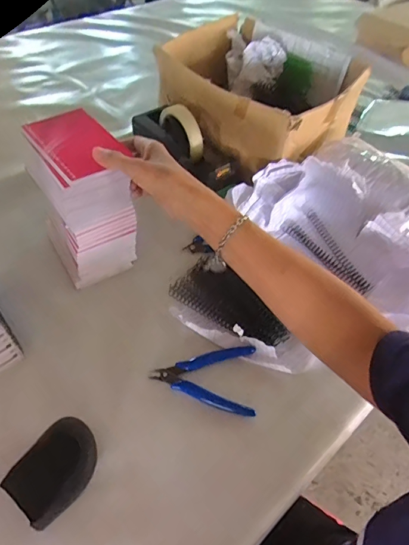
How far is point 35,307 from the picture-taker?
49.7 cm

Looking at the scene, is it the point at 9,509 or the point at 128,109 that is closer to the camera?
the point at 9,509

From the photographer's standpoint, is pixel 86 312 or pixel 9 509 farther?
pixel 86 312

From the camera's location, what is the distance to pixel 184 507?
1.222 feet

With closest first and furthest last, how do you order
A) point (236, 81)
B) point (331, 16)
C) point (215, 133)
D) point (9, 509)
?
point (9, 509) < point (215, 133) < point (236, 81) < point (331, 16)

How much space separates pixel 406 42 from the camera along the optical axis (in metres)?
0.93

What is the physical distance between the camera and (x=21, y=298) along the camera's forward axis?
503mm

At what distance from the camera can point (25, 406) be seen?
1.401 ft

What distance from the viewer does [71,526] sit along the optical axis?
0.35 meters

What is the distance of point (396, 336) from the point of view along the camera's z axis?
1.111 feet

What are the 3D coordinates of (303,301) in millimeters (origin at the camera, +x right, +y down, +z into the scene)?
(96, 28, 375)

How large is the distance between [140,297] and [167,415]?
0.524ft

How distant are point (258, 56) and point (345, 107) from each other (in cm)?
18.6

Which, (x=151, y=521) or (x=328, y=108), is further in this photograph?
(x=328, y=108)

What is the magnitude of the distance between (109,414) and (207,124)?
44.5 cm

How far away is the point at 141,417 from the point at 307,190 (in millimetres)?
397

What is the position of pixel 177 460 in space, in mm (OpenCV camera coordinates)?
(-27, 191, 394)

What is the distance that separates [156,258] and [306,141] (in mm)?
299

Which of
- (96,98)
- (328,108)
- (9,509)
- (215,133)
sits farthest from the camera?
(96,98)

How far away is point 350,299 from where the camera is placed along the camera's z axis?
36.5 cm

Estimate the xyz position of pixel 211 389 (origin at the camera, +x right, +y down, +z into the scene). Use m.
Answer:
(0.008, 0.133, 0.440)

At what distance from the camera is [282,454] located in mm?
404

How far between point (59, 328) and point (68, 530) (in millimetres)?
218
